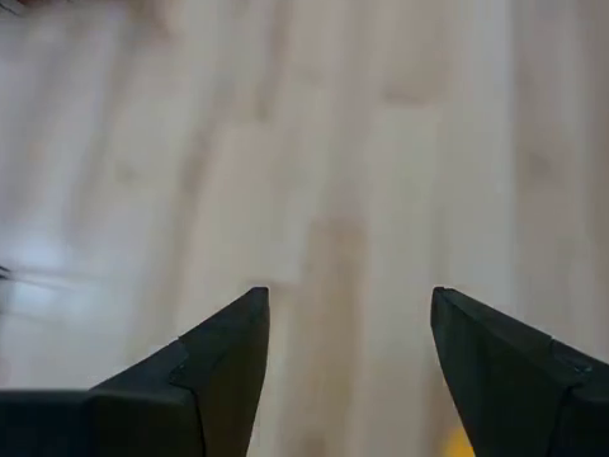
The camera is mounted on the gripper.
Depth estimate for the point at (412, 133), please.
around 12 inches
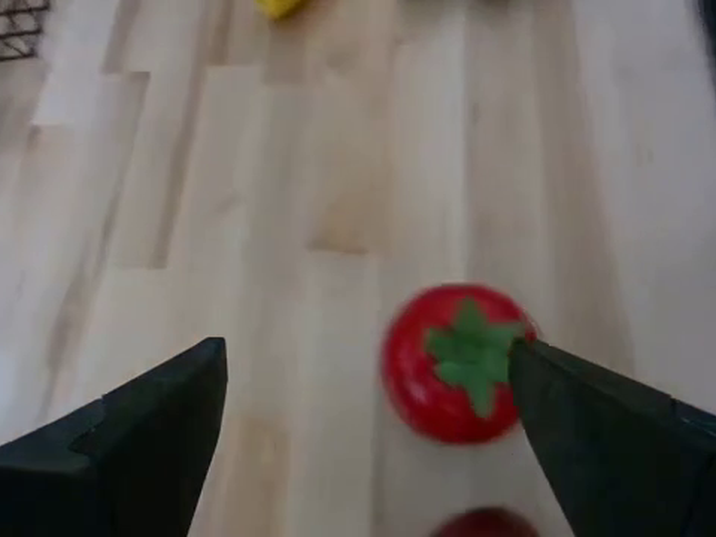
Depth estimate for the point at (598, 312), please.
around 10 inches
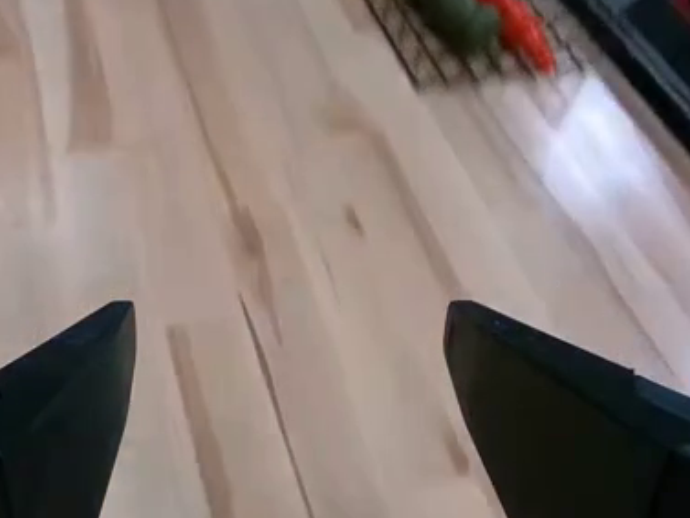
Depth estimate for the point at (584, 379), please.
around 3 inches
